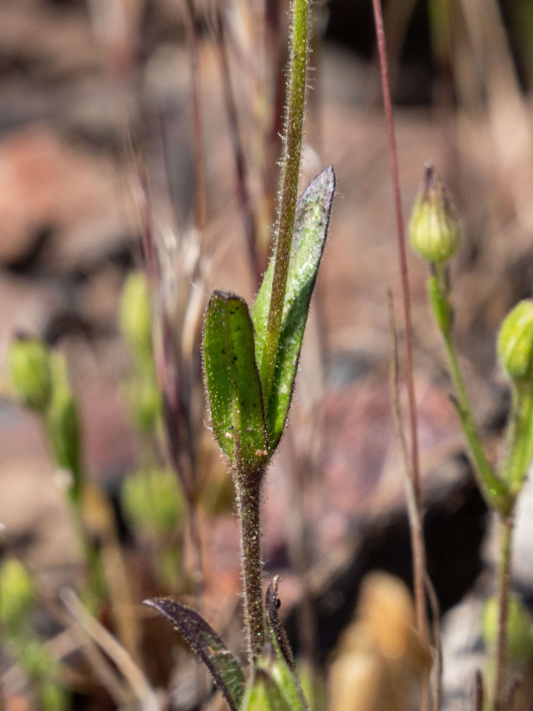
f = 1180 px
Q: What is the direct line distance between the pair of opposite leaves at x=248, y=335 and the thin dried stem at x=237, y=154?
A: 3.5 cm
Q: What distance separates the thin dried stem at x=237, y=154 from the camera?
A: 10.2 cm
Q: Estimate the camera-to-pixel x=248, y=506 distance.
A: 7.6 cm
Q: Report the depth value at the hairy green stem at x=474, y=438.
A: 8.6 cm
